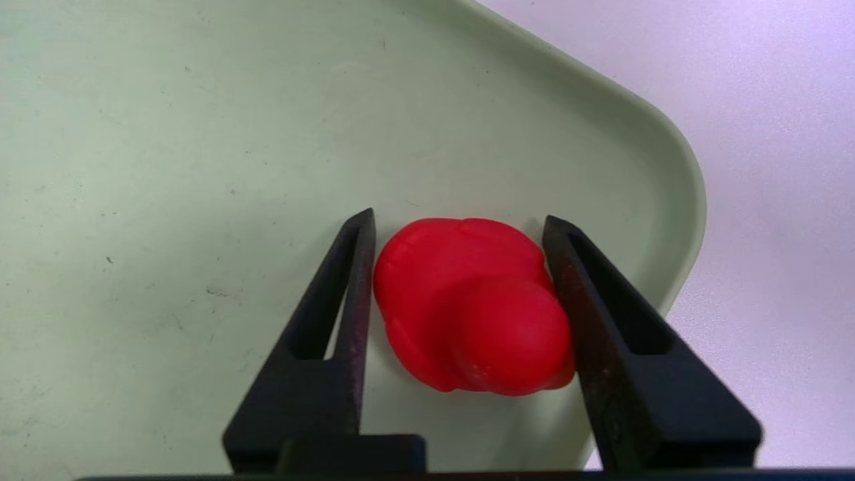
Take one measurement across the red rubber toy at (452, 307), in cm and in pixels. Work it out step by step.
Physical size ≈ 5.0 cm
Edge pixels: (379, 307), (562, 307)
Size in pixels = 562 - 379 = 183 px
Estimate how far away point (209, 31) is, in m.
0.132
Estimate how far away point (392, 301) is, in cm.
12.0
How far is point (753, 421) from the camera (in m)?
0.072
